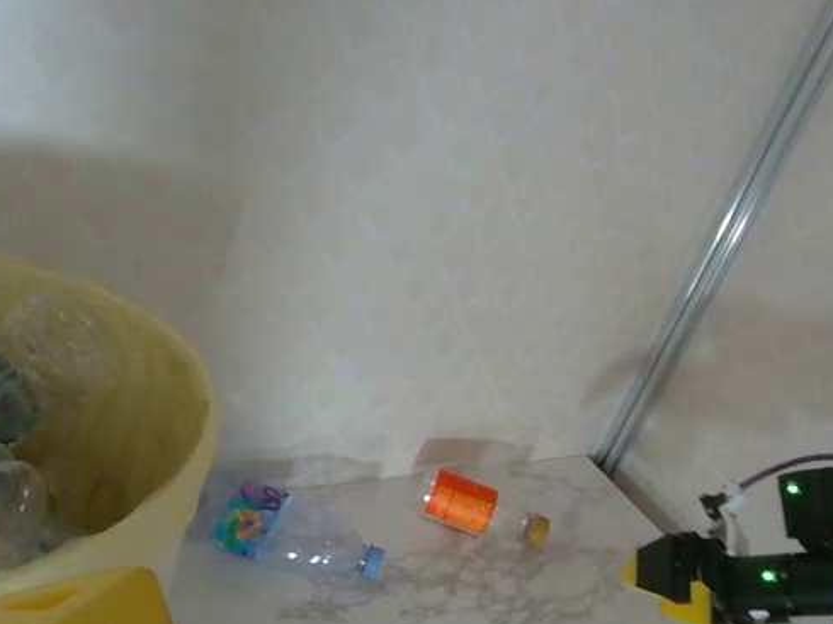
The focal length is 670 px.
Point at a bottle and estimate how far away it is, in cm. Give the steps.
Position in the image: (461, 504)
Edge pixels: (423, 488), (548, 538)
Span in pixels = sqrt((548 - 423)**2 + (538 - 488)**2) = 135 px
True span ~ 16.0 cm
Depth = focal length * true span / span in pixels = 670 * 16.0 / 135 = 79.4 cm
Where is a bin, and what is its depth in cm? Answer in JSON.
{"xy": [130, 454], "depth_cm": 40.0}
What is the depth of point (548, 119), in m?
0.641
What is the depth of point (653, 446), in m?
1.029
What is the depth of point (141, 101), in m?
0.453
